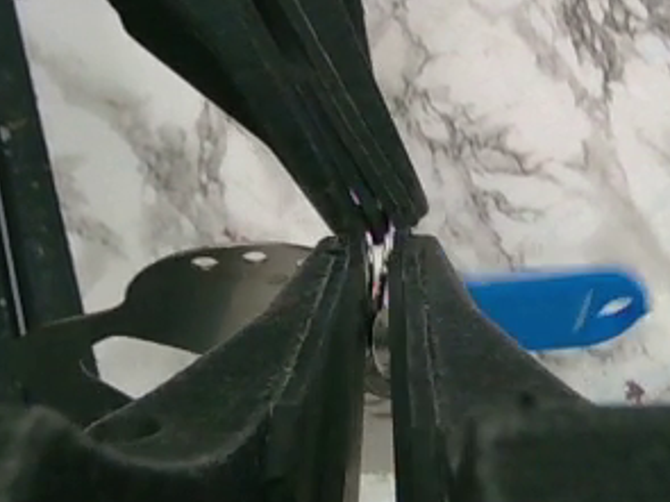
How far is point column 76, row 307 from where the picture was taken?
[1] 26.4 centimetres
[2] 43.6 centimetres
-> [2] 43.6 centimetres
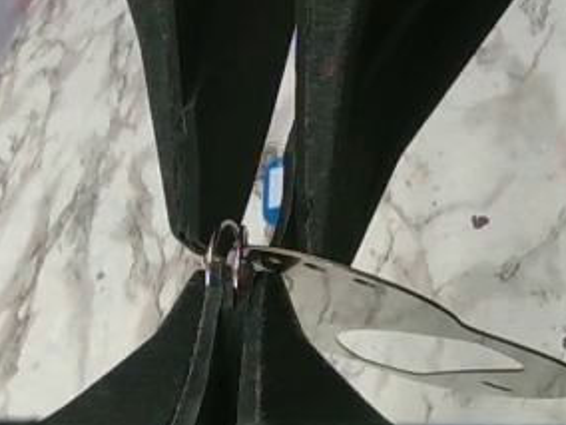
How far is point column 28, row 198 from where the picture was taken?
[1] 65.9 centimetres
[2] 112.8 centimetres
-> [1] 65.9 centimetres
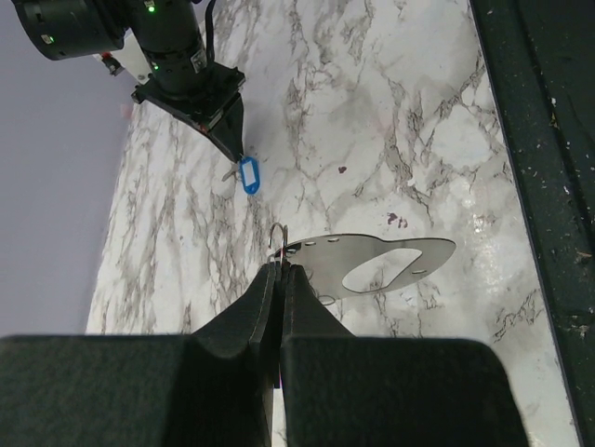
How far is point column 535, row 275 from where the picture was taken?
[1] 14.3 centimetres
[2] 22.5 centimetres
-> [2] 22.5 centimetres
